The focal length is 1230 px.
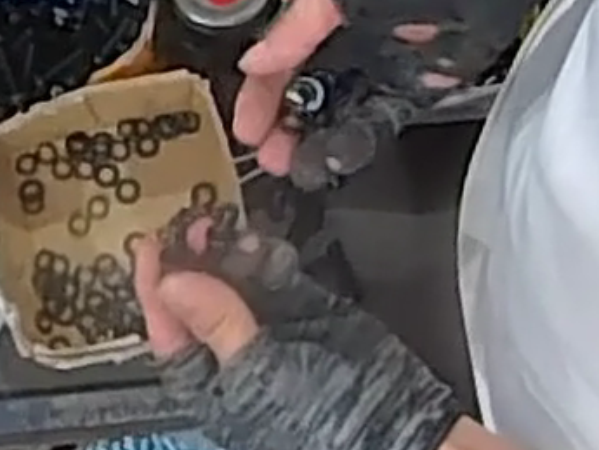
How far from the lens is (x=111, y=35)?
2.233ft

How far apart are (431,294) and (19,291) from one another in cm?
24.1

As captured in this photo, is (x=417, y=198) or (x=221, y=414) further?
(x=417, y=198)

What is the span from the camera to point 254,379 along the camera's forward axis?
497mm

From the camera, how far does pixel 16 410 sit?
0.71 metres

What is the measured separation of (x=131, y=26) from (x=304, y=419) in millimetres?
281

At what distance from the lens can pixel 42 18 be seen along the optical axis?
0.68m

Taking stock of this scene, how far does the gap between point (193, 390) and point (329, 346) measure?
0.199 ft

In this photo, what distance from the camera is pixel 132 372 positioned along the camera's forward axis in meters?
0.72

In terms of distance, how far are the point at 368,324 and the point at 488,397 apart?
0.350 feet

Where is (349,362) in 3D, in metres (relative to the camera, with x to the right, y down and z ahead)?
(0.020, 0.056, 0.517)

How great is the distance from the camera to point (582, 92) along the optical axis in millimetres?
487

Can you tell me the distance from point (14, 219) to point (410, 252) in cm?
23.6

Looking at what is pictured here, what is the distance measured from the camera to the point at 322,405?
1.631ft

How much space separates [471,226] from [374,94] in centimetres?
12.3

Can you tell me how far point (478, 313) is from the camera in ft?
2.09

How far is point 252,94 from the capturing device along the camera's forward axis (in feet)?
1.78

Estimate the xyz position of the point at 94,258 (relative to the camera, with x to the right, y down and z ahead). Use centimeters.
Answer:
(-12.2, 2.0, 73.1)

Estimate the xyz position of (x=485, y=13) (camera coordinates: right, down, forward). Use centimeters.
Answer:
(7.7, -8.9, 52.0)
